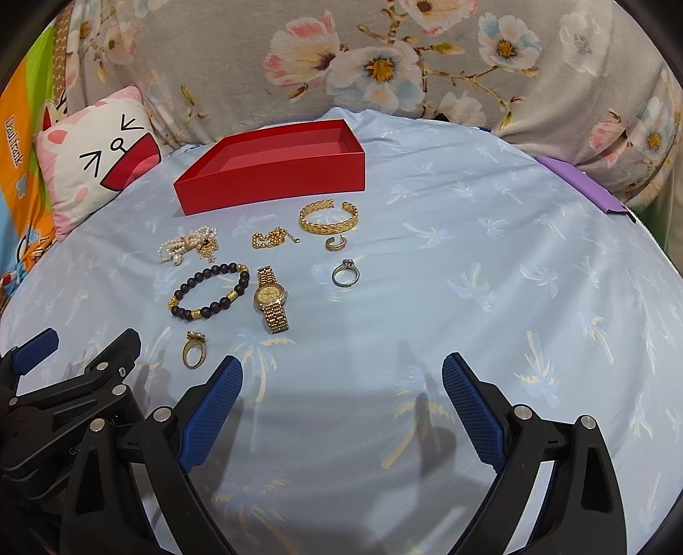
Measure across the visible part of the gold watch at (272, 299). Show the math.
Actual span ≈ 2.3 cm
Endpoints: (253, 300), (286, 299)
Span in the image = √((286 - 253)² + (300 - 299)²) = 33 px
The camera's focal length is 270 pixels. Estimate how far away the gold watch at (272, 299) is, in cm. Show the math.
Depth = focal length · actual span / span in the image = 270 · 2.3 / 33 = 18.8 cm
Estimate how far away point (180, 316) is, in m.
0.173
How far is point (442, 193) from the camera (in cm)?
29.7
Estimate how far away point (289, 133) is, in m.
0.441
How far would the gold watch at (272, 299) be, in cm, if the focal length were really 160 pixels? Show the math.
Depth = focal length · actual span / span in the image = 160 · 2.3 / 33 = 11.2 cm
